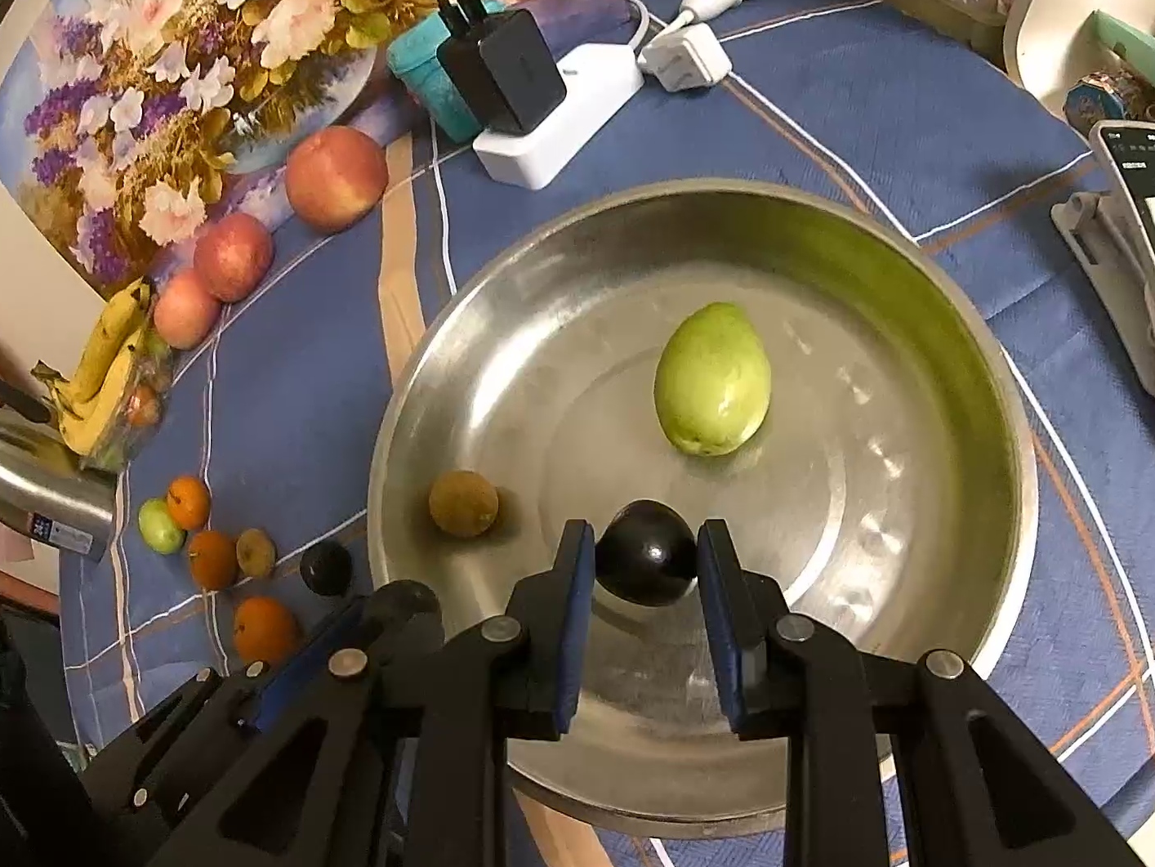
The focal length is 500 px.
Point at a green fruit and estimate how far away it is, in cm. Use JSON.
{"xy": [712, 373], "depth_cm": 15.5}
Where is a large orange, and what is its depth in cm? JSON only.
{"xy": [267, 632], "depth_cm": 17.2}
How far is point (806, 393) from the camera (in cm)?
18.3
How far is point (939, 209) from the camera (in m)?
0.197
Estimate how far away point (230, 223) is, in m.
0.287
